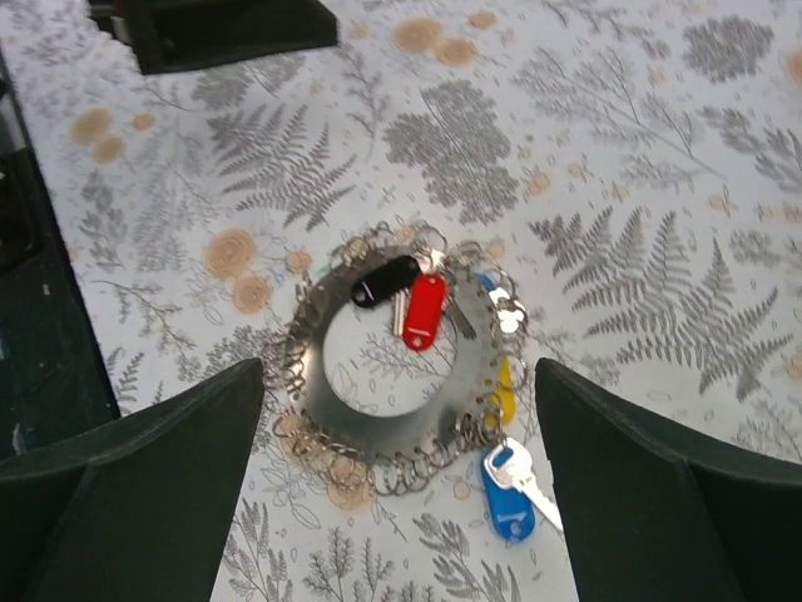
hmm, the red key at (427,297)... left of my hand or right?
right
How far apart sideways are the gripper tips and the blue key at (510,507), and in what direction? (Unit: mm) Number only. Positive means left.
-59
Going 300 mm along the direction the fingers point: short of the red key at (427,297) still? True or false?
False
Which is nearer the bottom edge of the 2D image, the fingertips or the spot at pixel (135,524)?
The spot at pixel (135,524)
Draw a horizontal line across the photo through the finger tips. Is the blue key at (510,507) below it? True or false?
True
